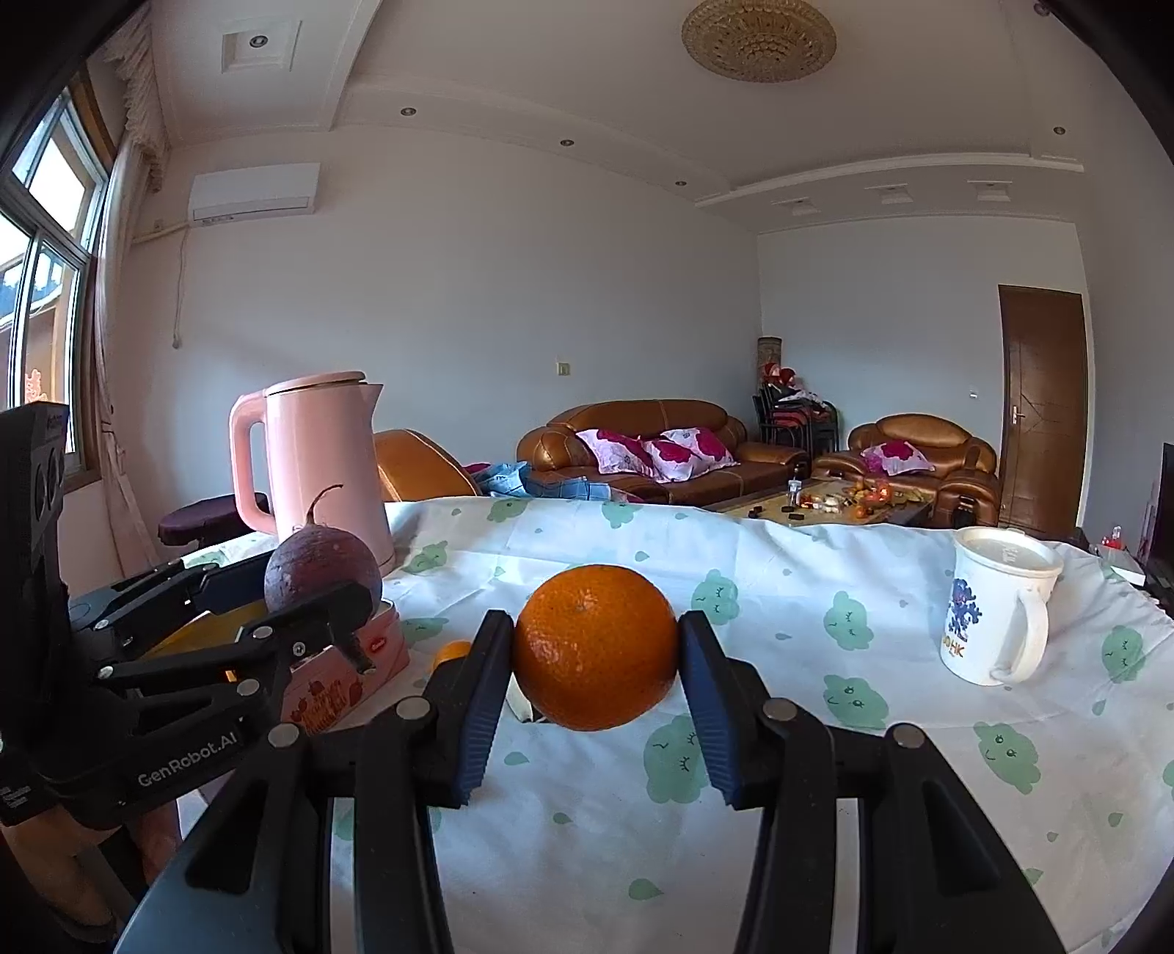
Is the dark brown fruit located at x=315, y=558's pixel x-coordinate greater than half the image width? no
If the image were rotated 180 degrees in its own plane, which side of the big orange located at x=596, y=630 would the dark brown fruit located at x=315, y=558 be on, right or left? right
